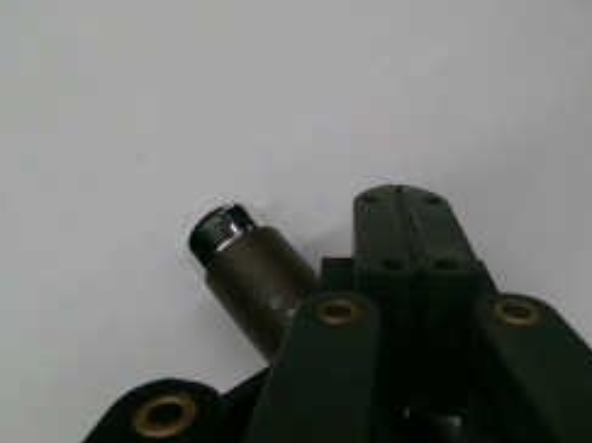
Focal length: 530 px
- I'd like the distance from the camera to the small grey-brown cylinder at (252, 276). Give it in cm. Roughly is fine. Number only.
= 9
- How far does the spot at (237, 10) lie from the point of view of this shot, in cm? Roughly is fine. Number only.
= 17
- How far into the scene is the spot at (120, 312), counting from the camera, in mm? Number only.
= 131
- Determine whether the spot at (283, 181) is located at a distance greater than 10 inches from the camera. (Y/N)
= N.
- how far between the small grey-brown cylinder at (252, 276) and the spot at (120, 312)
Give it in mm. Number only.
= 51
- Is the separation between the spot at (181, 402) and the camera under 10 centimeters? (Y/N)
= Y.
